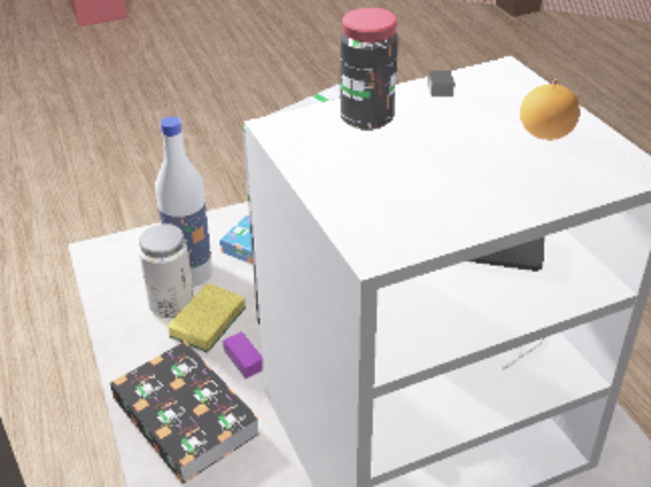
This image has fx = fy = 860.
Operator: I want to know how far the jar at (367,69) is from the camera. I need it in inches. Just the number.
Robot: 35.0
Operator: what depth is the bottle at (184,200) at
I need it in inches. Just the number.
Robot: 51.9
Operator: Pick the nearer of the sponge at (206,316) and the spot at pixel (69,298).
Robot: sponge at (206,316)
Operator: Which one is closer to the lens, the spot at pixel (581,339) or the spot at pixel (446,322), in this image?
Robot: spot at pixel (446,322)
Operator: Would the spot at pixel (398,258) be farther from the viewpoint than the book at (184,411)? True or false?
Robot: false
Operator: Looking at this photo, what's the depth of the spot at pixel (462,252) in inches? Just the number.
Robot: 31.2
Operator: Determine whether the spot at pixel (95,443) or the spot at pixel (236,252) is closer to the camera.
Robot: spot at pixel (236,252)
